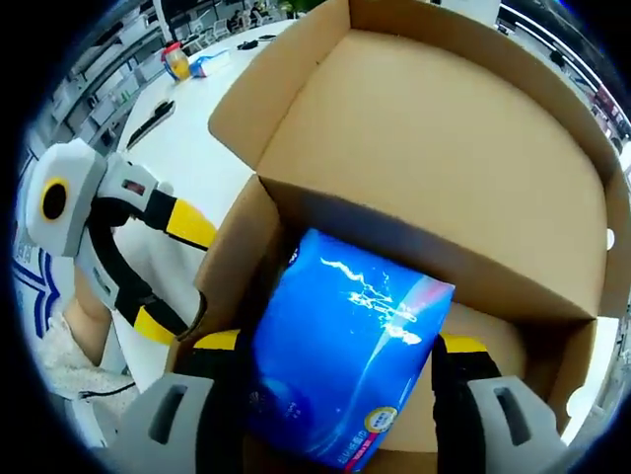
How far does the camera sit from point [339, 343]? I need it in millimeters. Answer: ~92 mm
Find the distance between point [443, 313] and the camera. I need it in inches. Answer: ~3.8 in
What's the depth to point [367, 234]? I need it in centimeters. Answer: ~10.3 cm
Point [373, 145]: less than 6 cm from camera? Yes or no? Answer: No
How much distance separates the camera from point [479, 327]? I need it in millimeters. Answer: ~142 mm
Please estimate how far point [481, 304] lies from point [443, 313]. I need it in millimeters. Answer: ~69 mm
